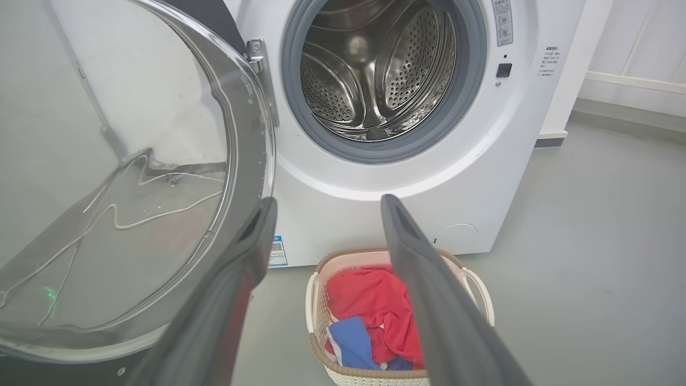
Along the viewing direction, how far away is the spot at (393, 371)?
37.3 centimetres from the camera.

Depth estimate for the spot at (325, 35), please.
Close to 71.3 centimetres.

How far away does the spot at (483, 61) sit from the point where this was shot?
Looks like 42.9 centimetres.

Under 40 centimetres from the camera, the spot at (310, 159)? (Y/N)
N

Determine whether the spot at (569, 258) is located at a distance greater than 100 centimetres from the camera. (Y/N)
N

